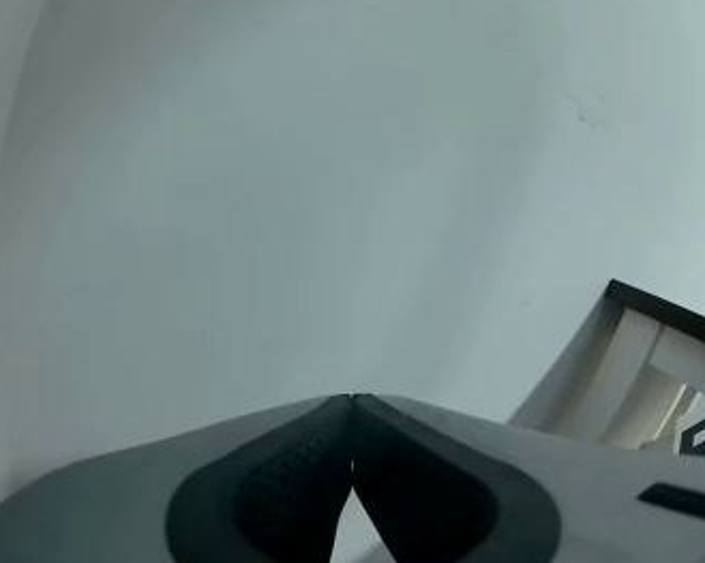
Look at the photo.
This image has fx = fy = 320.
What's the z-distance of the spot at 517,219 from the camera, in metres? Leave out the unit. 0.254
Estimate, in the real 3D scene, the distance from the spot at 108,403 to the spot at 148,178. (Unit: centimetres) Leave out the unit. 15.5
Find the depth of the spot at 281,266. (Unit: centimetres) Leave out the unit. 19.6
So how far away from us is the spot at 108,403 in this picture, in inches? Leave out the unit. 7.3
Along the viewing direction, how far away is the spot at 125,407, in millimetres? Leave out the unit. 191
